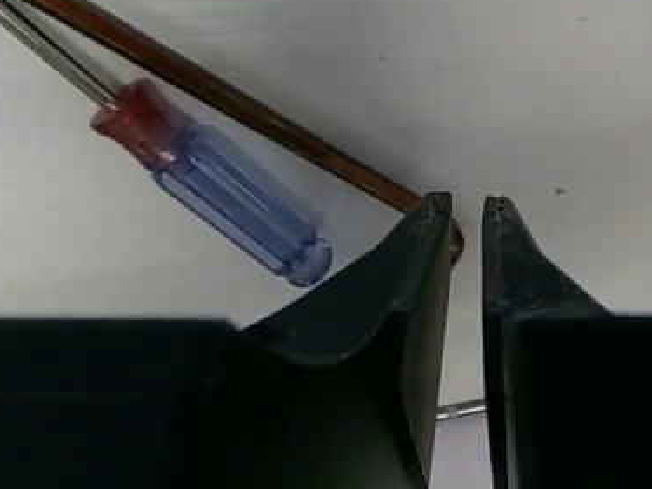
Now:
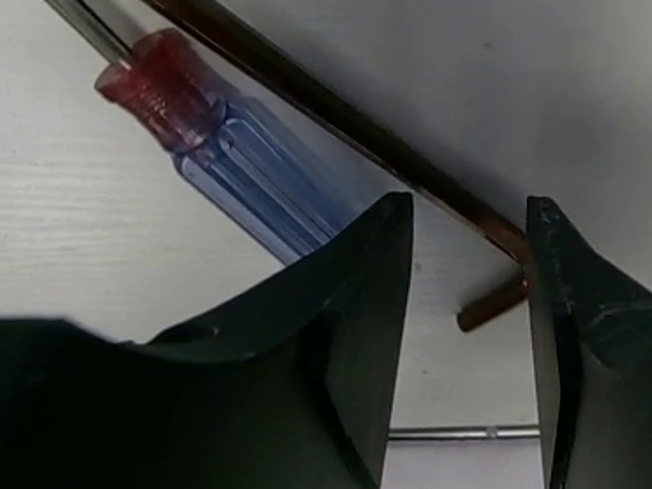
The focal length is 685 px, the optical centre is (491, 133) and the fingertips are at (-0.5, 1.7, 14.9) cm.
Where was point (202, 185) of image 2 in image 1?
[177, 192]
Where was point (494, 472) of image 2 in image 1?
[462, 457]
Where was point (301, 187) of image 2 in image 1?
[256, 188]
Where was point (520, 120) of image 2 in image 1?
[416, 112]
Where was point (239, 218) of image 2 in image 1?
[208, 217]
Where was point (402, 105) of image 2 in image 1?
[323, 112]
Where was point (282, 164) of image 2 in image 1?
[239, 172]
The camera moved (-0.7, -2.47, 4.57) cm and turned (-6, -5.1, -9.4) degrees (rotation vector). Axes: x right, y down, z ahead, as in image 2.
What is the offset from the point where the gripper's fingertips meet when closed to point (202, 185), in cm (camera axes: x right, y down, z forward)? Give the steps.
Same point in image 1: (177, 192)
Lens distortion: small
Without the rotation = (177, 192) rotated by (6, 5.1, 9.4) degrees = (248, 74)
Disparity in y = 74 - 185 = -111 px
Pixels from centre = 74 - 133 = -59 px
Depth = (focal length * move down - pixels from centre * move ahead) / disparity = (685 * (-2.47) - (-59) * 4.57) / (-111) = (-1691.95 - (-269.63)) / (-111) = -1422.32 / (-111) = 12.8 cm
Right of the camera = (x - centre x) * depth / focal length = (202 - 491) * 12.8 / 685 = -5.4 cm
Down from the camera = (y - centre y) * depth / focal length = (185 - 133) * 12.8 / 685 = 1.0 cm
Offset = (right, down, depth) - fingertips = (-5.4, 1.0, 12.8) - (-0.5, 1.7, 14.9) = (-4.9, -0.7, -2.1) cm
If I closed now, would that point be between the fingertips? no
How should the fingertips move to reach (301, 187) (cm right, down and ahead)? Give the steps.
Same point in image 1: (256, 188)
Lens distortion: small
Without the rotation = (256, 188) rotated by (6, 5.1, 9.4) degrees = (322, 83)
Disparity in y = 83 - 187 = -104 px
Pixels from centre = 83 - 133 = -50 px
Depth = (focal length * move down - pixels from centre * move ahead) / disparity = (685 * (-2.47) - (-50) * 4.57) / (-104) = (-1691.95 - (-228.5)) / (-104) = -1463.45 / (-104) = 14.1 cm
Right of the camera = (x - centre x) * depth / focal length = (301 - 491) * 14.1 / 685 = -3.9 cm
Down from the camera = (y - centre y) * depth / focal length = (187 - 133) * 14.1 / 685 = 1.1 cm
Offset = (right, down, depth) - fingertips = (-3.9, 1.1, 14.1) - (-0.5, 1.7, 14.9) = (-3.4, -0.6, -0.8) cm
If I closed now, would that point be between the fingertips? maybe
